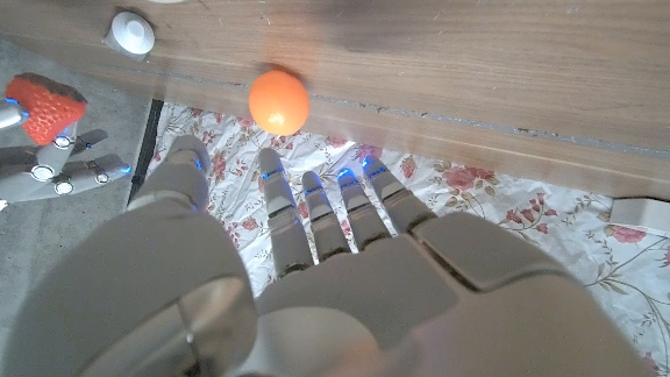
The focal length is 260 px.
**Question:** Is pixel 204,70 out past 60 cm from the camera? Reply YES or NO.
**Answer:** NO

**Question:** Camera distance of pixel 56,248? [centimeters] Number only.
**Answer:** 77.2

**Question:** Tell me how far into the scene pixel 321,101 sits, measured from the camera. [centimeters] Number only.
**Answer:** 40.8

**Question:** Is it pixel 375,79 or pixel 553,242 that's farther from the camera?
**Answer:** pixel 553,242

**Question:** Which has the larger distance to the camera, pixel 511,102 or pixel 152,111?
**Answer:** pixel 152,111

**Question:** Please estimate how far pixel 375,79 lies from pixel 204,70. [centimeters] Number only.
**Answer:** 28.5

